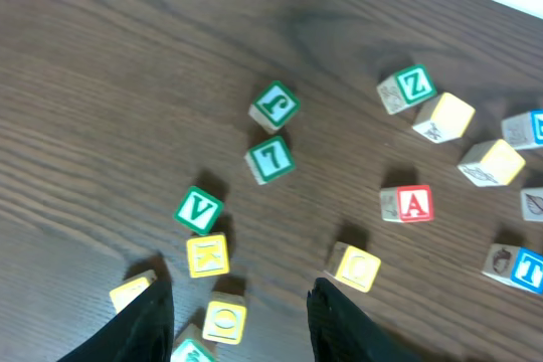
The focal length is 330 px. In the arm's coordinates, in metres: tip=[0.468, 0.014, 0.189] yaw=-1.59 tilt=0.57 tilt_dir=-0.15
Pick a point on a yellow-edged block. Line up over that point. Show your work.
Yellow-edged block: pixel (208, 259)
Spot straight below the gripper: (218, 245)
Offset right in the picture ~ -0.008 m
Offset up in the picture ~ -0.011 m
Picture right, in the arm's axes = (cos(yaw), sin(yaw)) = (cos(-1.59), sin(-1.59)) = (-0.019, -1.000)
Picture up, in the arm's axes = (-sin(yaw), cos(yaw)) = (1.000, -0.019)
Move = offset right * picture right + offset up * picture up = -0.008 * (-0.019, -1.000) + (-0.011) * (1.000, -0.019) = (-0.011, 0.008) m
New position = tip + move = (0.468, 0.014) + (-0.011, 0.008) = (0.457, 0.022) m
Length of the move = sqrt((-0.011)**2 + 0.008**2) = 0.014 m
Lined up to begin with (within 0.02 m)? 0.014 < 0.02, so yes
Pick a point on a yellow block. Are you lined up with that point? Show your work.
Yellow block: pixel (358, 269)
Spot straight below the gripper: (218, 245)
Offset right in the picture ~ 0.113 m
Offset up in the picture ~ -0.019 m
Picture right, in the arm's axes = (cos(yaw), sin(yaw)) = (cos(-1.59), sin(-1.59)) = (-0.019, -1.000)
Picture up, in the arm's axes = (-sin(yaw), cos(yaw)) = (1.000, -0.019)
Move = offset right * picture right + offset up * picture up = 0.113 * (-0.019, -1.000) + (-0.019) * (1.000, -0.019) = (-0.021, -0.113) m
New position = tip + move = (0.468, 0.014) + (-0.021, -0.113) = (0.447, -0.099) m
Length of the move = sqrt((-0.021)**2 + (-0.113)**2) = 0.115 m
Lined up (within 0.02 m)? 0.115 >= 0.02, so no
